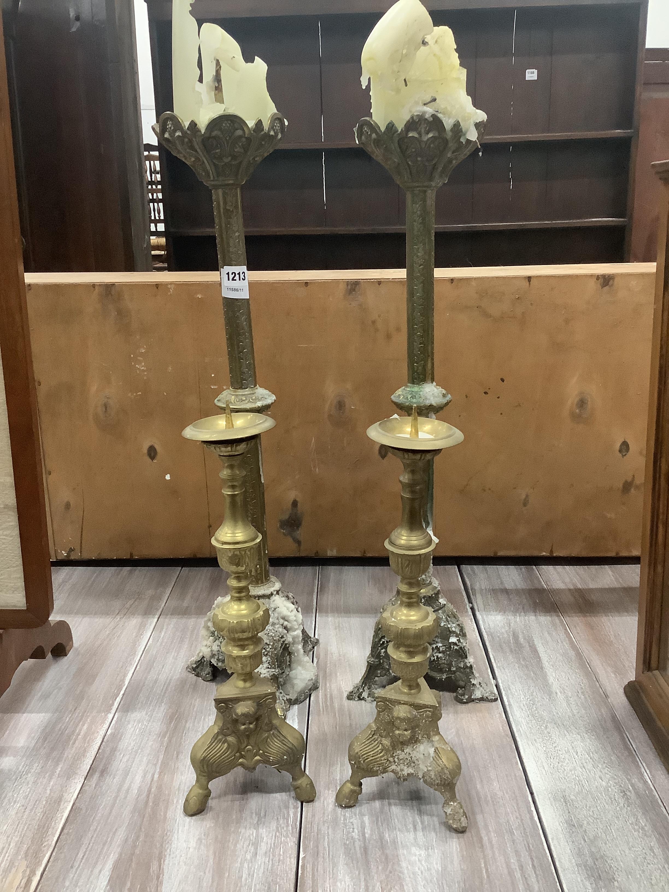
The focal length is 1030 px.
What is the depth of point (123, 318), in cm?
172.2
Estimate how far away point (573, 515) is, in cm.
180.8
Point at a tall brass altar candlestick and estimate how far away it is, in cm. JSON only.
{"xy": [223, 181], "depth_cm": 134.6}
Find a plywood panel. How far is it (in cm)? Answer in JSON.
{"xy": [332, 389], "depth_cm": 175.4}
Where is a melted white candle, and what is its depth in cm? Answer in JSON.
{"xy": [231, 80], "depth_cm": 129.9}
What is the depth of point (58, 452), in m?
1.80
